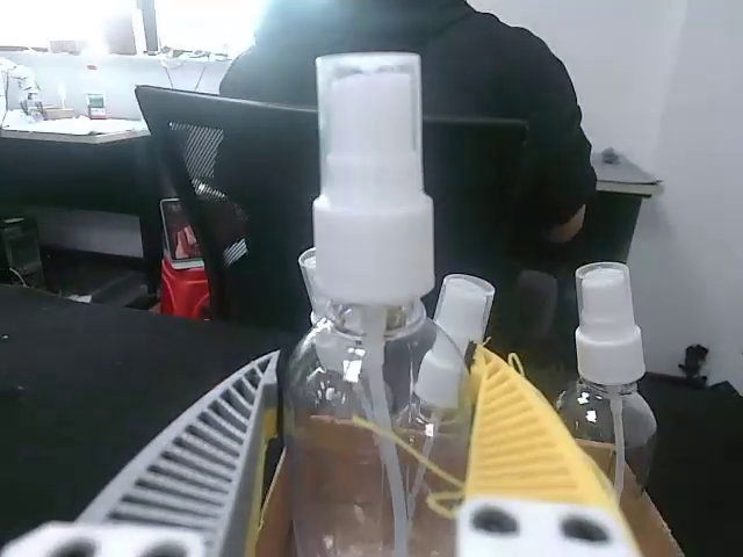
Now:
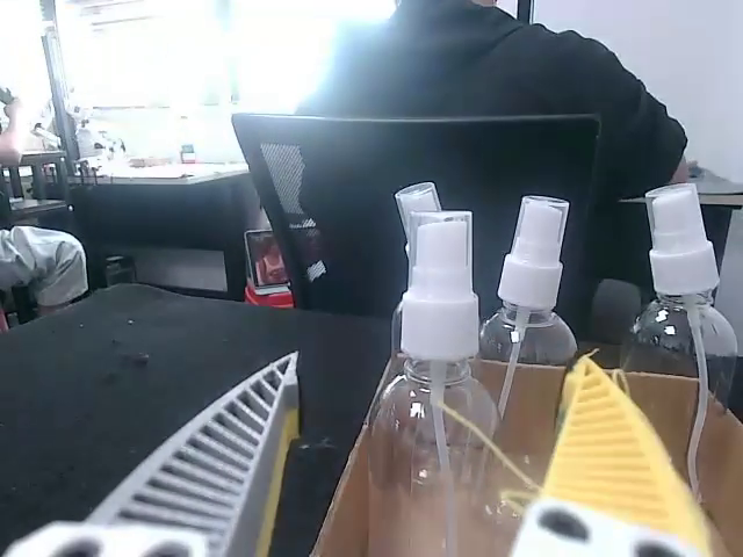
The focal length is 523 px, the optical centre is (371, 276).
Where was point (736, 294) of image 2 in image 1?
[642, 278]
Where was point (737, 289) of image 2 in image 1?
[643, 274]
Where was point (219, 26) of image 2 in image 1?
out of view
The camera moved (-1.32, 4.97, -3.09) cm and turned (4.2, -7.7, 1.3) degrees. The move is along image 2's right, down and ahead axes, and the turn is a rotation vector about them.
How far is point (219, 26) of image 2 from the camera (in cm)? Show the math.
Match in image 1: out of view, so can't triangulate
Depth by eye ≈ 269.0 cm
